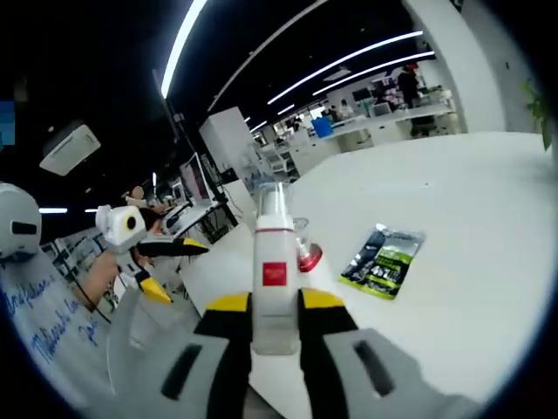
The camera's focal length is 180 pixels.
range to the point at <350, 87> (cm) ... 405.1
range to the point at <288, 175> (cm) ... 375.8
range to the point at <241, 274> (cm) ... 44.6
range to the point at <296, 167> (cm) ... 337.7
range to the point at <372, 246> (cm) ... 31.5
range to the point at <377, 313> (cm) ... 19.7
the point at <367, 320> z distance from camera (cm) ... 19.6
